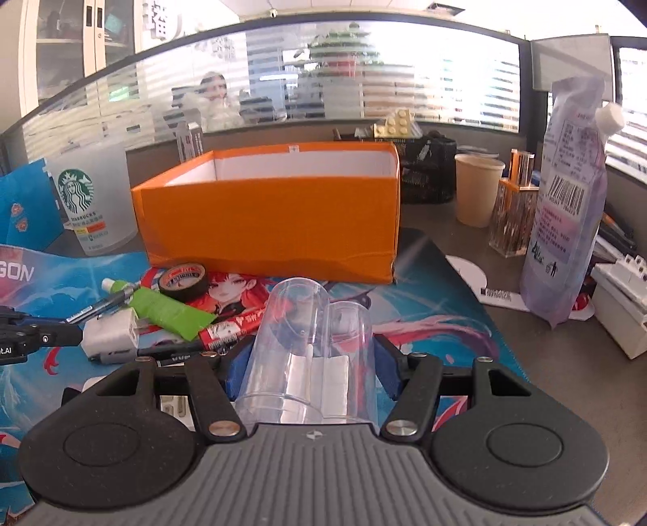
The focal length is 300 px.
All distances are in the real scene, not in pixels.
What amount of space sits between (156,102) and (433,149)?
549 mm

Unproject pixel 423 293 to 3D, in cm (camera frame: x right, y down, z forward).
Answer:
(10.3, 2.3, 26.5)

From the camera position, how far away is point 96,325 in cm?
21.8

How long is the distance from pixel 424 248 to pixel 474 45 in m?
0.452

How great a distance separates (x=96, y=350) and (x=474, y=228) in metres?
0.469

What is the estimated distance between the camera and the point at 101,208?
1.224 ft

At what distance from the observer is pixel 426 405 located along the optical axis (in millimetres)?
64

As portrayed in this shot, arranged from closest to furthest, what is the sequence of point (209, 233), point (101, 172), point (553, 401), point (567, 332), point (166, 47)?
point (553, 401), point (567, 332), point (209, 233), point (101, 172), point (166, 47)

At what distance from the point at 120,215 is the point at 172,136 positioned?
23.6cm

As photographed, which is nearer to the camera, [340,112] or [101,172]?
[101,172]

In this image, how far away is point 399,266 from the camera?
0.306 m

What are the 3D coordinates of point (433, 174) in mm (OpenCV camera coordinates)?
(198, -154, 447)

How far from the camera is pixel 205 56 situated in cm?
45.4

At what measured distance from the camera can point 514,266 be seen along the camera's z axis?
291 mm

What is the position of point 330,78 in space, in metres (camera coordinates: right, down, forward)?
(0.035, -0.349, 0.475)

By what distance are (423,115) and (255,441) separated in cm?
59.4

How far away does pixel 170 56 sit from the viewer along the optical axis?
0.448 m

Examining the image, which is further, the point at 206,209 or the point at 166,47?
the point at 166,47

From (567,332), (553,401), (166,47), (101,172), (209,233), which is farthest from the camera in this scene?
(166,47)

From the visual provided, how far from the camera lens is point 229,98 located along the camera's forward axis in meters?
0.503

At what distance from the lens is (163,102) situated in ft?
1.652

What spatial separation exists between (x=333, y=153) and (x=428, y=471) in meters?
0.422

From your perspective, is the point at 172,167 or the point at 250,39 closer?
the point at 250,39
